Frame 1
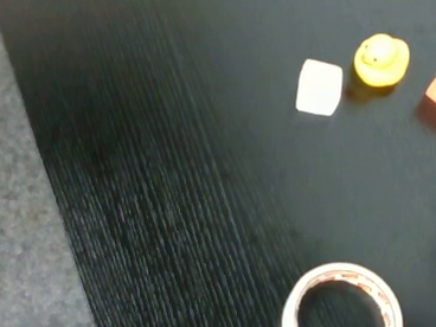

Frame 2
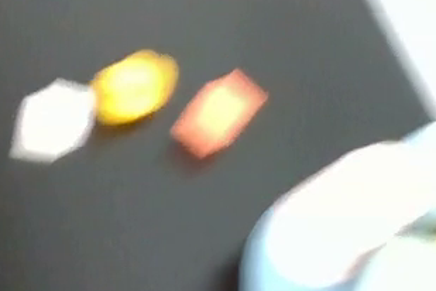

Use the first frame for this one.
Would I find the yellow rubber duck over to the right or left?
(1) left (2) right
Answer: 2
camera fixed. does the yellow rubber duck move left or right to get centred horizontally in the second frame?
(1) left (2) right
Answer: 2
